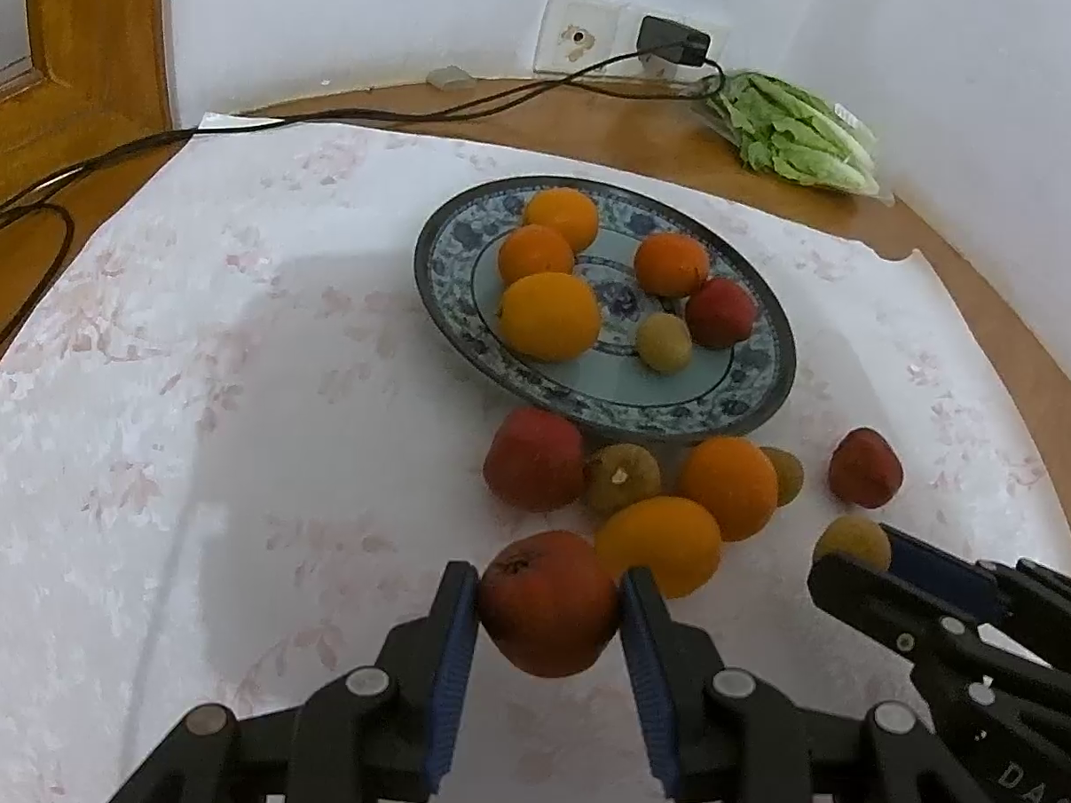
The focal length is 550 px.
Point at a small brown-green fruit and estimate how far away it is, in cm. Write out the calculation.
Pixel: (664, 342)
Edge pixels: (663, 312), (663, 374)
Span in the image = 374 - 312 = 62 px
Actual span ≈ 2.5 cm
Depth = focal length × actual span / span in the image = 550 × 2.5 / 62 = 22.2 cm
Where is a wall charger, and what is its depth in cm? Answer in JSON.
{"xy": [674, 43], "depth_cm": 41.9}
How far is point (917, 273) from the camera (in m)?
0.374
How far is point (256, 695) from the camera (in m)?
0.121
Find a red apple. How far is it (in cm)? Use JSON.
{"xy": [721, 313], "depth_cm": 21.9}
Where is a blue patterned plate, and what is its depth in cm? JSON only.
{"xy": [770, 375], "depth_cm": 22.3}
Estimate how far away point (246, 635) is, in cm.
13.0
